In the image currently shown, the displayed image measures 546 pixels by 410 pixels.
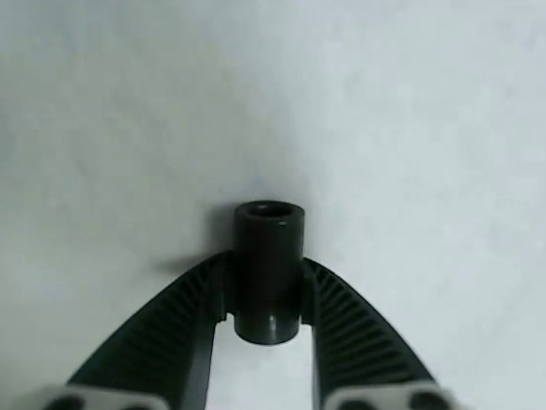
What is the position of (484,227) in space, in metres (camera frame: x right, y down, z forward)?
(0.067, 0.007, 0.137)

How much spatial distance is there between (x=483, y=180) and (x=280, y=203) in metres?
0.060

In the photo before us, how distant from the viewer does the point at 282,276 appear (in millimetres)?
126

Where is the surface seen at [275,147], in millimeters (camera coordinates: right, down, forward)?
(1, -16, 125)

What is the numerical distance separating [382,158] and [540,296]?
76 millimetres

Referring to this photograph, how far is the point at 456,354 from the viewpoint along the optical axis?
0.505ft

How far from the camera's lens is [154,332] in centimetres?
9.9

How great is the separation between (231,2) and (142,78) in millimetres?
30

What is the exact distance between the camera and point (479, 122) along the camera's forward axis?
0.399 ft

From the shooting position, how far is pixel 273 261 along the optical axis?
12.4 centimetres

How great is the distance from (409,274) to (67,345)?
117mm

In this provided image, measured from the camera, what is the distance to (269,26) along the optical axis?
0.363ft

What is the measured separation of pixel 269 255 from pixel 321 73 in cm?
5.2

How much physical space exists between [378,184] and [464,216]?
0.101 feet

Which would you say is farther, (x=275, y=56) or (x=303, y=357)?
(x=303, y=357)

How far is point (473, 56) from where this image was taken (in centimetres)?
11.6

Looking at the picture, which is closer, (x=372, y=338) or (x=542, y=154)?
(x=372, y=338)

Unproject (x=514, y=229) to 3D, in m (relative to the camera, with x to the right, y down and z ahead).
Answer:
(0.074, 0.007, 0.134)

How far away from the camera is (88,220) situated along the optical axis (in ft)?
0.437

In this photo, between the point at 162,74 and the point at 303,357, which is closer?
the point at 162,74

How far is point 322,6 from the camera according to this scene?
0.112 m
